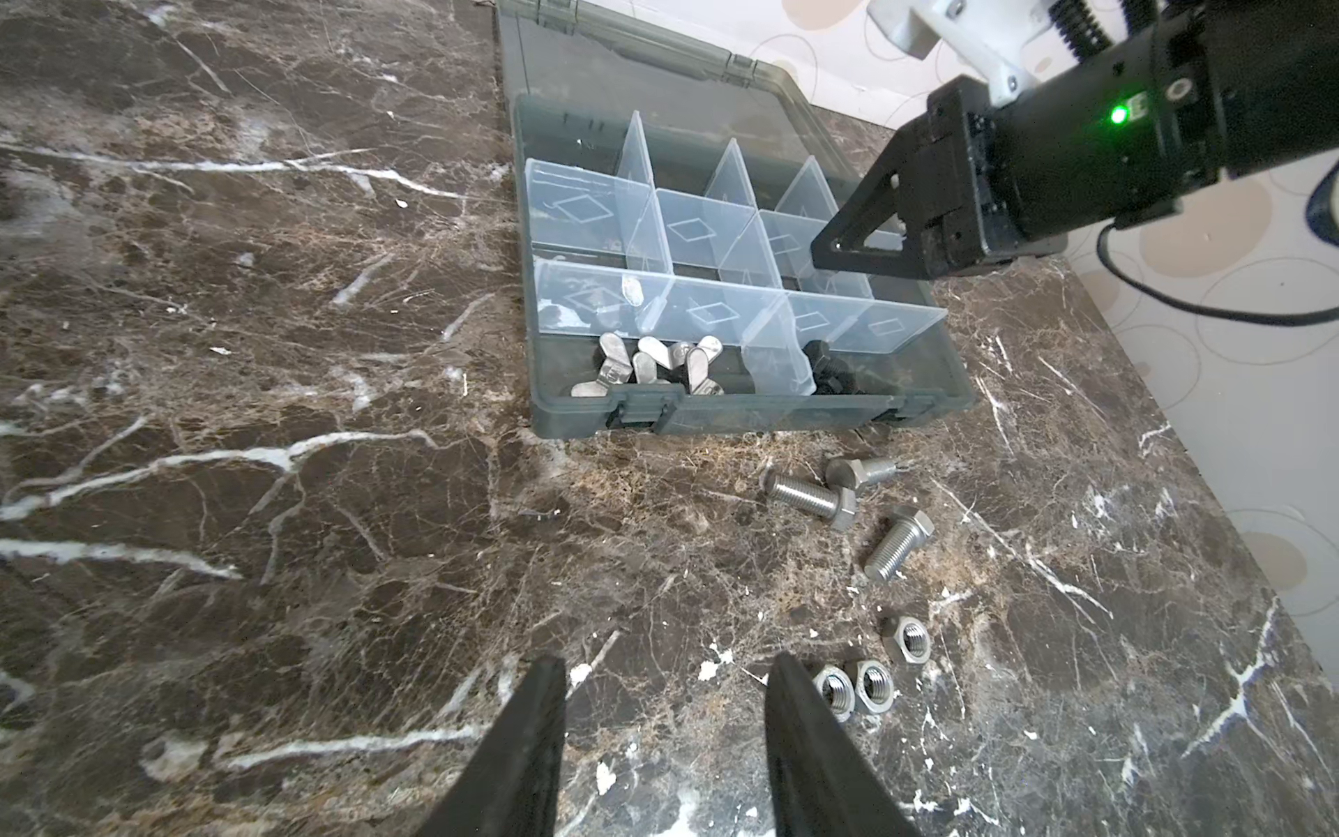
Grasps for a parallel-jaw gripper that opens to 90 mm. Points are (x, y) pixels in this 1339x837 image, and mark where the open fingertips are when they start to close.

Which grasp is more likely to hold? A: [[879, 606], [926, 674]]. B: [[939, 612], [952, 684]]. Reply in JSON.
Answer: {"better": "A", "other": "misses"}

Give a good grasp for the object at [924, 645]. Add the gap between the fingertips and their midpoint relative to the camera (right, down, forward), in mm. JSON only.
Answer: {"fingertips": [[891, 599], [911, 685]], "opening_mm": 43, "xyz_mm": [139, 124, 275]}

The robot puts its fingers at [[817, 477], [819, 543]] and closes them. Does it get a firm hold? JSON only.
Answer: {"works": true}

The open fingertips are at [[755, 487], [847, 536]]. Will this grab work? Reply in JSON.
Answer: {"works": true}

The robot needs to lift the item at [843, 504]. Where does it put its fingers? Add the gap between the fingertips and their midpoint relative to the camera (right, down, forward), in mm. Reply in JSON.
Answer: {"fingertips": [[801, 472], [806, 531]], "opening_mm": 35, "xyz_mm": [86, 49, 288]}

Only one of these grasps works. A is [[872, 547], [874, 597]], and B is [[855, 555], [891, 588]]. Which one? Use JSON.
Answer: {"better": "B", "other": "finger_hits_object"}

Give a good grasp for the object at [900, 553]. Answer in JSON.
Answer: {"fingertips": [[867, 522], [914, 573]]}

